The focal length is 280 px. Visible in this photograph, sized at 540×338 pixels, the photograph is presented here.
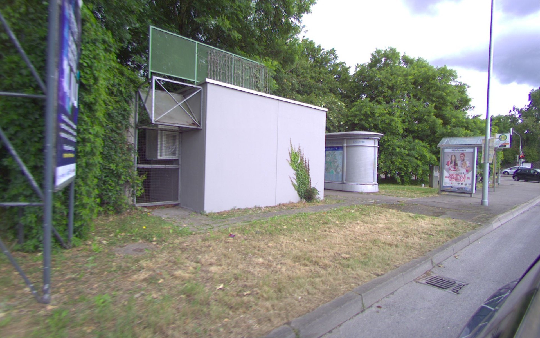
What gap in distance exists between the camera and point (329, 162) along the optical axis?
14830mm

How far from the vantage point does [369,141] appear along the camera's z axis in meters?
13.7

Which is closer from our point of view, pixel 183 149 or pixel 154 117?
pixel 154 117

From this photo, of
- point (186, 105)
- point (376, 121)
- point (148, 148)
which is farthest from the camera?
point (376, 121)

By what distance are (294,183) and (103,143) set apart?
6.11 m

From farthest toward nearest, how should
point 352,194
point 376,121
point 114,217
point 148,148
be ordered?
point 376,121, point 352,194, point 148,148, point 114,217

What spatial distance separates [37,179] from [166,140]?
5.73 m

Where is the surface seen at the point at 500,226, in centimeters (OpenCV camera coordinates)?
(591, 146, 707)

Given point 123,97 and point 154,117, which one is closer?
point 154,117

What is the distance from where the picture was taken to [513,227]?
6.94m

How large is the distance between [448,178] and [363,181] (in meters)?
3.95

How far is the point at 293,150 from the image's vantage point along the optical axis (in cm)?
962

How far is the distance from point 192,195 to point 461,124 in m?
20.9

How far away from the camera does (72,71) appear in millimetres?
3381

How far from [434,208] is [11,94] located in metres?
9.93

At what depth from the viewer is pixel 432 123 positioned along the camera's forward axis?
68.5 ft

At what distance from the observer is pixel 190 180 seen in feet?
26.4

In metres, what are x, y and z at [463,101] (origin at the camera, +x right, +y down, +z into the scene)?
(15.75, -4.95, 22.26)

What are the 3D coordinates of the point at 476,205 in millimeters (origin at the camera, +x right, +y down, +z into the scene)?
(7101, 1294, 9438)

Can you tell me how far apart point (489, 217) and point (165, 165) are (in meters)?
8.97

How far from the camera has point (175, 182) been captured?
28.6 feet

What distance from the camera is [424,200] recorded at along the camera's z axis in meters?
10.6

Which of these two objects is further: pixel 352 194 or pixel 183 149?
pixel 352 194
